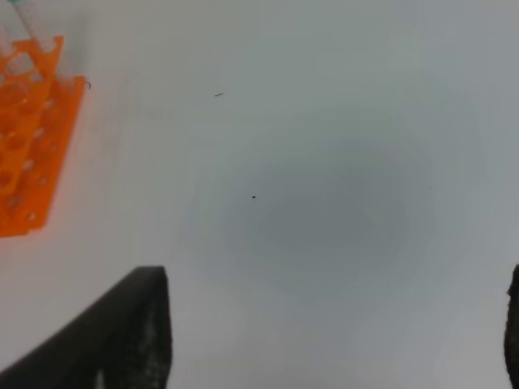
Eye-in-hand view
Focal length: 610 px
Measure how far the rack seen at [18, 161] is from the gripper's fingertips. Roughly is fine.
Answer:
approximately 392 mm
